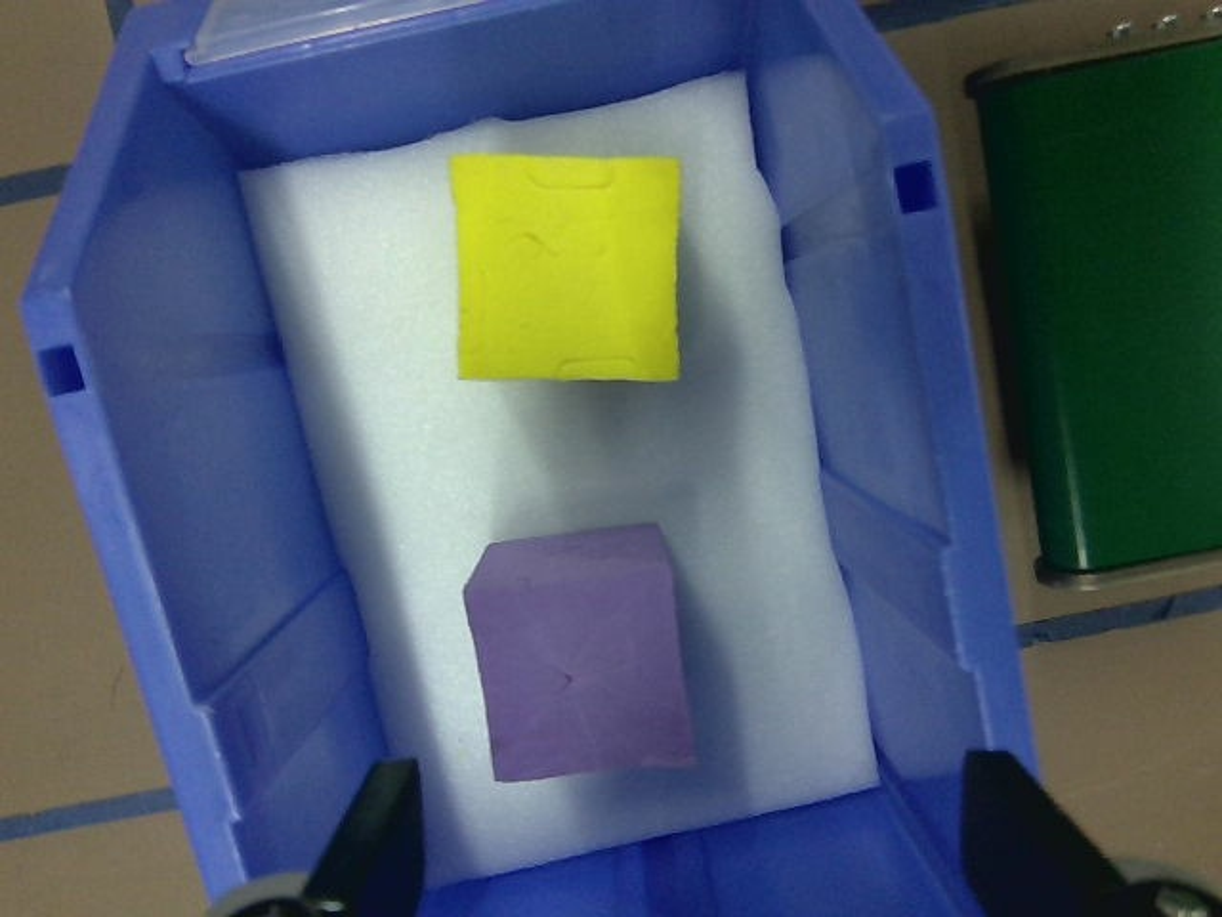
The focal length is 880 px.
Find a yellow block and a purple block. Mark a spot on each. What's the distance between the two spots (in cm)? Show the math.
Yellow block: pixel (564, 266), depth ≈ 23.9 cm
Purple block: pixel (579, 654), depth ≈ 25.3 cm
Difference across the image ≈ 10.8 cm
Depth difference = 25.3 - 23.9 = 1.4 cm
Total distance = √(difference across the image² + depth difference²) = √(10.8² + 1.4²) = 10.9 cm
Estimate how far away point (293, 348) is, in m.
0.300
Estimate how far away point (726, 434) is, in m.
0.307
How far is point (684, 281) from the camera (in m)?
0.300
